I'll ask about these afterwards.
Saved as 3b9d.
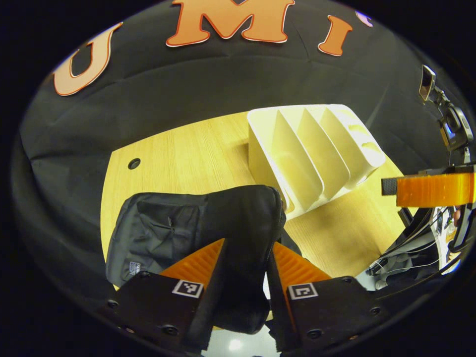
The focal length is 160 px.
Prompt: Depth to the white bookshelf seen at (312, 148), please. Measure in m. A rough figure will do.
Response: Roughly 0.38 meters

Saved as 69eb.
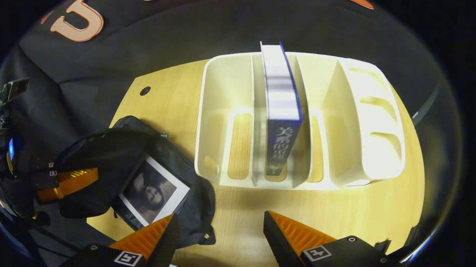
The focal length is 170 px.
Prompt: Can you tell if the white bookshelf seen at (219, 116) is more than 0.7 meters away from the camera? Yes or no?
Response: No

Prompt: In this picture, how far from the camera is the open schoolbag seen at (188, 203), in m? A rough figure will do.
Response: Roughly 0.30 meters

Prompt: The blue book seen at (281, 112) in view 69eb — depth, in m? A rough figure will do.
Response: Roughly 0.13 meters

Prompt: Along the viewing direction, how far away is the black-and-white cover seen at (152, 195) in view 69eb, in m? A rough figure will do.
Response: Roughly 0.32 meters

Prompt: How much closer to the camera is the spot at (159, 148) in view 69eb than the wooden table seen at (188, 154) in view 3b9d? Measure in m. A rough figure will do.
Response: 0.13 meters

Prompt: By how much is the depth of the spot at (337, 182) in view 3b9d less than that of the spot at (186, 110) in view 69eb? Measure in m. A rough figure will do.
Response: 0.14 meters

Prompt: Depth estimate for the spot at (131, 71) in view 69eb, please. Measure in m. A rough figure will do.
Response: Roughly 0.60 meters

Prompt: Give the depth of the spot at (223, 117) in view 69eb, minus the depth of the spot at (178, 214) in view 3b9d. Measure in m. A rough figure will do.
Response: 0.07 meters

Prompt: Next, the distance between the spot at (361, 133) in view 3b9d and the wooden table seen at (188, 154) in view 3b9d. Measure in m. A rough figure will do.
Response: Roughly 0.53 meters

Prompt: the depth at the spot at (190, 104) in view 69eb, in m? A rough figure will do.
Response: Roughly 0.48 meters

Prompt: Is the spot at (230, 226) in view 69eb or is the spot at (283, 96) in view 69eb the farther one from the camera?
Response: The spot at (230, 226) in view 69eb

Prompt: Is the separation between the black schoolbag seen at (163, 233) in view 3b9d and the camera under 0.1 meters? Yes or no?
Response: No

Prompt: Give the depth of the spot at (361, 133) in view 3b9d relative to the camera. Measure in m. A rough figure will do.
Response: Roughly 0.33 meters

